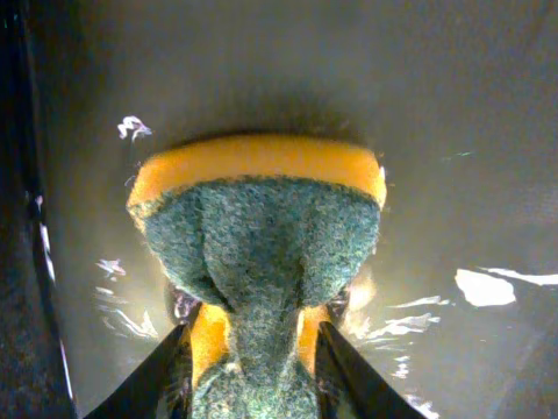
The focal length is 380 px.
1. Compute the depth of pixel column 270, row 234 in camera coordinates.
3.0 in
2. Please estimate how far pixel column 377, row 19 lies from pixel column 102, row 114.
2.7 in
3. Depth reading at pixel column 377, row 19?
3.3 in
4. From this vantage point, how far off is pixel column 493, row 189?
3.9 in
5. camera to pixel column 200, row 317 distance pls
4.2 in
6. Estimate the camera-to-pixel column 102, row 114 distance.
3.7 in
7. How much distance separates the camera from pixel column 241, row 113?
3.7 in
